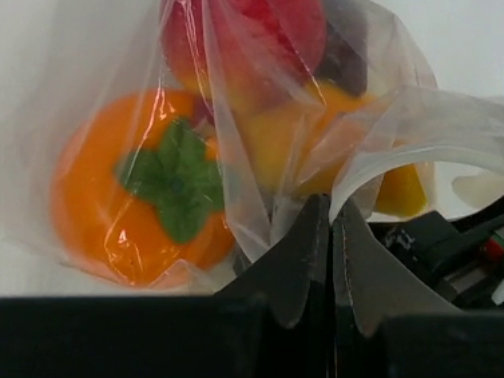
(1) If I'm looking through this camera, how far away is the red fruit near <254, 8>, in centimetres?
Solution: Around 21.7 centimetres.
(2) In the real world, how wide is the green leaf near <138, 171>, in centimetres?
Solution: Maybe 2.0 centimetres.
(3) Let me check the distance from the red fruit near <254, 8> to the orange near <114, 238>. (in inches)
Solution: approx 4.2 inches
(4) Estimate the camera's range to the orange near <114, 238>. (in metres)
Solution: That's 0.195 metres.
